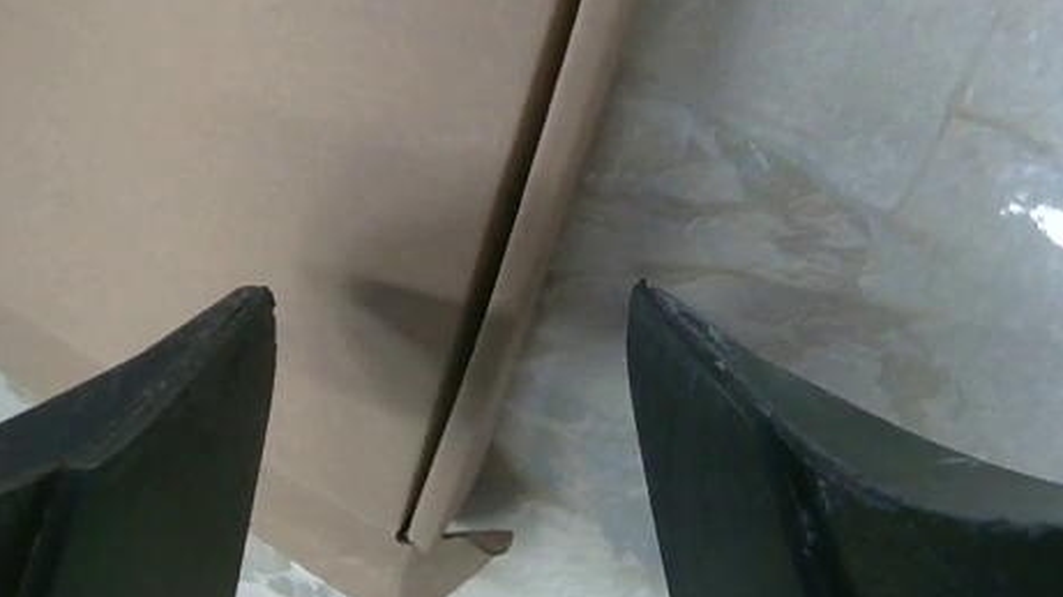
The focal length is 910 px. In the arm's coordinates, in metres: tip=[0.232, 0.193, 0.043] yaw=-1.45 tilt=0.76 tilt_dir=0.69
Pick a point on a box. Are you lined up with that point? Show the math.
Box: pixel (164, 3)
Where the gripper would land, going straight down: (453, 296)
Error right in the picture: about -0.056 m
Error up in the picture: about 0.047 m
Picture right, in the arm's axes = (cos(yaw), sin(yaw)) = (cos(-1.45), sin(-1.45)) = (0.121, -0.993)
Picture up, in the arm's axes = (-sin(yaw), cos(yaw)) = (0.993, 0.121)
Move = error right * picture right + error up * picture up = -0.056 * (0.121, -0.993) + 0.047 * (0.993, 0.121) = (0.040, 0.061) m
Target = tip + move = (0.232, 0.193) + (0.040, 0.061) = (0.272, 0.254) m
Length of the move = sqrt(0.040^2 + 0.061^2) = 0.073 m
Lined up (within 0.02 m)? 0.073 >= 0.02, so no
